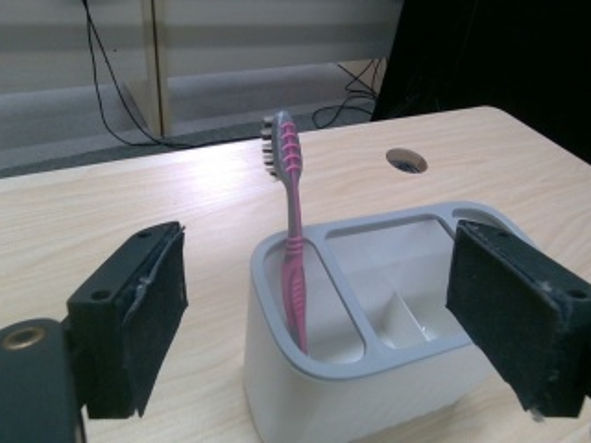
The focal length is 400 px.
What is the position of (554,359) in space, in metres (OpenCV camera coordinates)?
(0.044, 0.023, 0.069)

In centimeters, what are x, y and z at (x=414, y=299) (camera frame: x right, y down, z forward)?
(8.3, 5.5, 28.3)

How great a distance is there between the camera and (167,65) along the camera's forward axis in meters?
1.368

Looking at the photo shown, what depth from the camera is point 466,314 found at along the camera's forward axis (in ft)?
0.314

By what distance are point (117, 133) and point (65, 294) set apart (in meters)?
1.330

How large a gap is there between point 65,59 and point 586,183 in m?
1.332

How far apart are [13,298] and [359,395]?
24.0 centimetres

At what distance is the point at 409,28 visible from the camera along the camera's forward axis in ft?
4.511

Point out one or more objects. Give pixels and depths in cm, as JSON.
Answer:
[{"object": "white holder", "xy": [368, 360], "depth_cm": 15.2}, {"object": "pink toothbrush", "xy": [289, 242], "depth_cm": 18.6}]

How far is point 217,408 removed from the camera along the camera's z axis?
23.7cm

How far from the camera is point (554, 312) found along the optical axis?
0.068 m

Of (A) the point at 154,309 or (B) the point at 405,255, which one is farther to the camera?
(B) the point at 405,255

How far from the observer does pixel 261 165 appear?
420 millimetres

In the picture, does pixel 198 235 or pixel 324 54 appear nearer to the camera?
pixel 198 235

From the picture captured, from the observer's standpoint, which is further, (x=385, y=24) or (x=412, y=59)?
(x=385, y=24)

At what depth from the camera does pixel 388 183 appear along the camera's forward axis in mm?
434

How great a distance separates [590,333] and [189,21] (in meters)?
1.472

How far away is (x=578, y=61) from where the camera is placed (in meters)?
1.150
